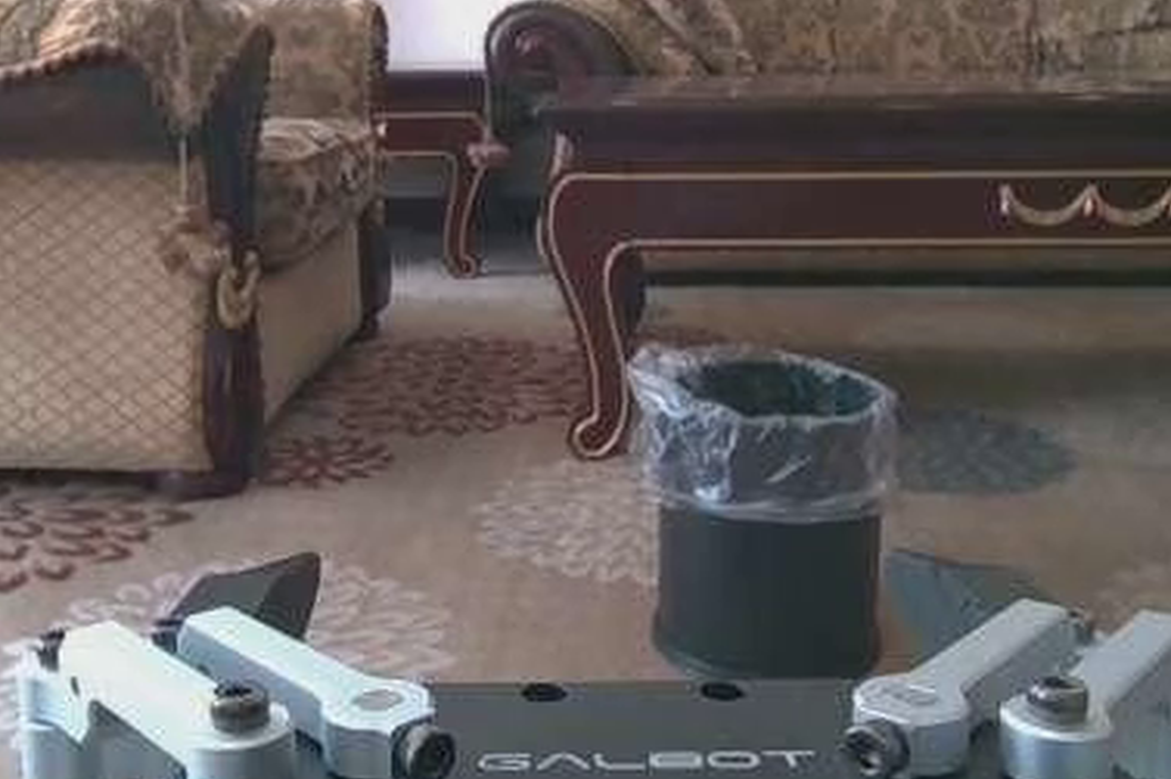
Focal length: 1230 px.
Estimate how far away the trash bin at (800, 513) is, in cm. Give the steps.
True size: about 19.4 cm
Opposite edges: (660, 513), (880, 513)
Size in the image = 880 - 660 = 220 px
Distance = focal length * true size / size in the image = 1230 * 19.4 / 220 = 108.5 cm
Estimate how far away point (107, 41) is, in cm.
129.0
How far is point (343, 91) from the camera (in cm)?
221.1
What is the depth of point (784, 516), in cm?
105.5
